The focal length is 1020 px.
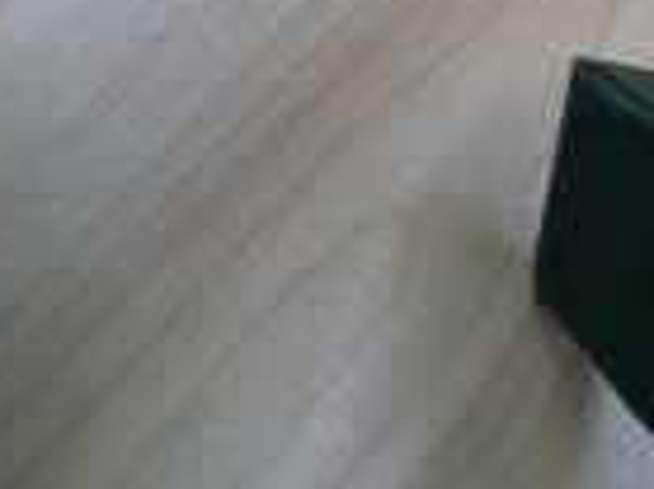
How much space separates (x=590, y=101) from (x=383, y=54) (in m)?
0.030

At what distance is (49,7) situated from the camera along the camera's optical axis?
110mm

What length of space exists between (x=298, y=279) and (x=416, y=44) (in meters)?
0.032

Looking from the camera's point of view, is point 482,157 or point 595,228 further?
point 482,157

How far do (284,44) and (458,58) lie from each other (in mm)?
20

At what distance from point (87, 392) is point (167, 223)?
1.9cm

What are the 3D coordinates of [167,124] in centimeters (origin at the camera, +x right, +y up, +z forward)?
(-1.7, 1.3, 10.8)

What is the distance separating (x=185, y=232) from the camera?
4.12 inches

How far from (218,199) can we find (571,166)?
34mm

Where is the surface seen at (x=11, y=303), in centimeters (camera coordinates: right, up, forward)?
(-3.1, -0.6, 9.8)

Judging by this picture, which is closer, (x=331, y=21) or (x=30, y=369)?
(x=30, y=369)

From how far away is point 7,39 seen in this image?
4.23 inches

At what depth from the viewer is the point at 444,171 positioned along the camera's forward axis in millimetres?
114

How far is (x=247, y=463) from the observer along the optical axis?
3.89 inches

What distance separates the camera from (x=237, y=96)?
111 mm

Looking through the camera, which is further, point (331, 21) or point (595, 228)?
point (331, 21)

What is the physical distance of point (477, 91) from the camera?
0.387 ft

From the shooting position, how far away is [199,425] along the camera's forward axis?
0.099m

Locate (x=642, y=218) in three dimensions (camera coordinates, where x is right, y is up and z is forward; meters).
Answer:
(0.024, 0.002, 0.089)

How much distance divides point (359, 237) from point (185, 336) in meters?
0.021

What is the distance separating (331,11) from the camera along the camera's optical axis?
11.7 cm
